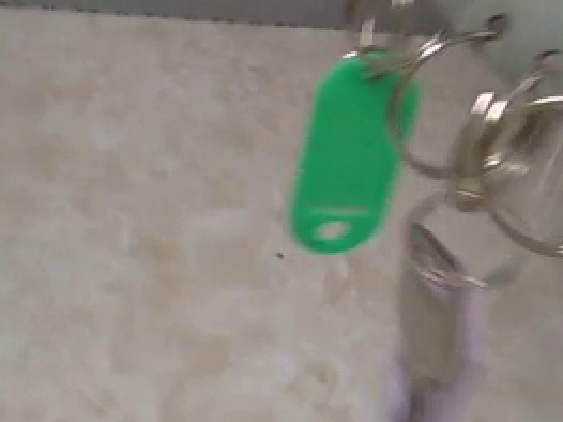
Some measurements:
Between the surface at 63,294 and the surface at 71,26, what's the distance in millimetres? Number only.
279
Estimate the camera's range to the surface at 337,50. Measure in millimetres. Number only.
699
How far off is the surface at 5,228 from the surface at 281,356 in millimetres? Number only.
163
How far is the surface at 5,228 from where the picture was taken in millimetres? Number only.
460
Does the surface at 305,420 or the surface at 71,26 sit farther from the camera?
surface at 71,26
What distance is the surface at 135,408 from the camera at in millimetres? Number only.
386
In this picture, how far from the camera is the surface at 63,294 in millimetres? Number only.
431
